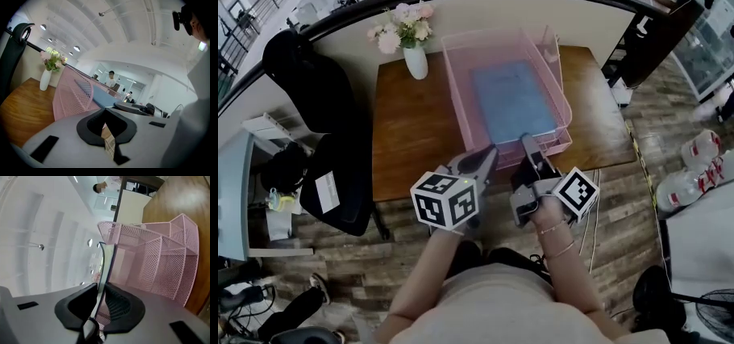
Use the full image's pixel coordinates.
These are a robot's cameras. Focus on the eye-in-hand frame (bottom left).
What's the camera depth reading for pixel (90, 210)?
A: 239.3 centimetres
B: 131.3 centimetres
A: 239.3 centimetres
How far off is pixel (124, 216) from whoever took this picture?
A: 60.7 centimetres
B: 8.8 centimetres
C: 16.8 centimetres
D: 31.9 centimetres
A: 60.7 centimetres
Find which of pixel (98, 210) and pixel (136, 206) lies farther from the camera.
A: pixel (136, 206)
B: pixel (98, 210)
B: pixel (98, 210)
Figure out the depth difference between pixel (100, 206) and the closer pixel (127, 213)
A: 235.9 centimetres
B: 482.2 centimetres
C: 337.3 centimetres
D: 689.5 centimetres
A: 235.9 centimetres
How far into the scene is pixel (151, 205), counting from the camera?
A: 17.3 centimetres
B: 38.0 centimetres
B: 38.0 centimetres
